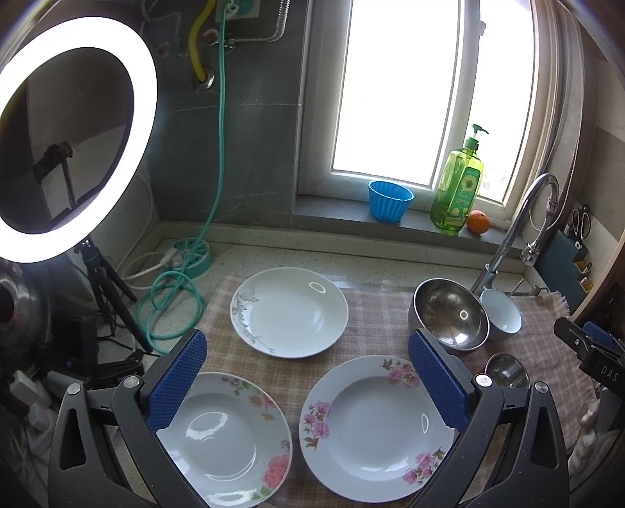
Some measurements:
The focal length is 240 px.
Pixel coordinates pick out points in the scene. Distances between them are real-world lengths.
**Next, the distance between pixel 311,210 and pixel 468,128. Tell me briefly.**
About 19.1 inches.

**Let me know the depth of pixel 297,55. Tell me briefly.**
About 12.3 inches.

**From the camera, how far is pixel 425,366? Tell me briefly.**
Maybe 3.5 inches.

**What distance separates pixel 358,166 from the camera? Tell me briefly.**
23.4 inches from the camera.

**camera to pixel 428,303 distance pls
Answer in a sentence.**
I'd say 13.8 inches.

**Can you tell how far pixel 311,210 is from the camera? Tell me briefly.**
About 21.5 inches.

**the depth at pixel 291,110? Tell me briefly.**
Looks like 15.1 inches.

